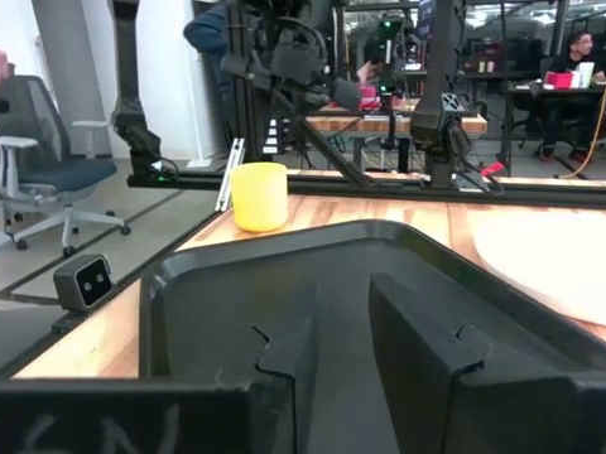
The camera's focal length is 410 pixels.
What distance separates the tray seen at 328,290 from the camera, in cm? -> 45.4
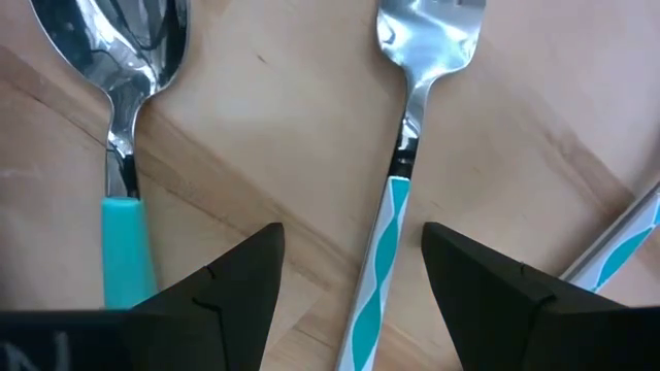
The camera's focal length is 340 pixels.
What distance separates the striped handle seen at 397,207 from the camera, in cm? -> 10.0
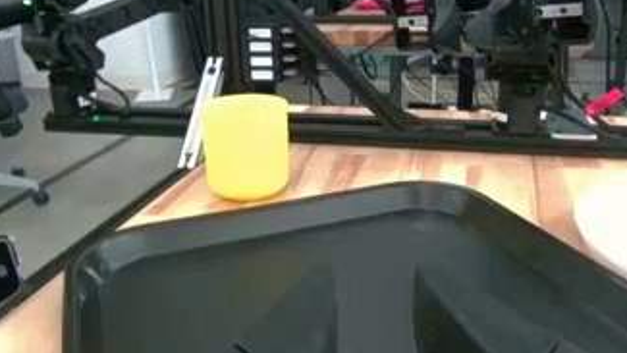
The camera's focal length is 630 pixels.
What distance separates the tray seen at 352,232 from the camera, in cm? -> 54.2
